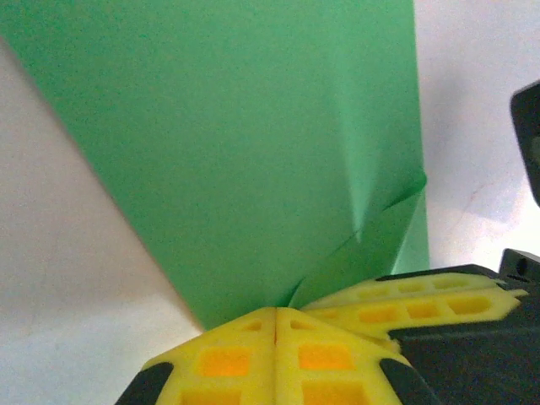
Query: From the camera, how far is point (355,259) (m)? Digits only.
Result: 0.118
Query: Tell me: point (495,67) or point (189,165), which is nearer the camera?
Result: point (189,165)
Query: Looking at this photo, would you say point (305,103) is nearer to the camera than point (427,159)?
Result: Yes.
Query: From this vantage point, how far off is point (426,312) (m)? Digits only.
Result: 0.092
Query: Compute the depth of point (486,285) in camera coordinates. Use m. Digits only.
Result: 0.099
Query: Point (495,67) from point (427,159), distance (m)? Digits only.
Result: 0.054
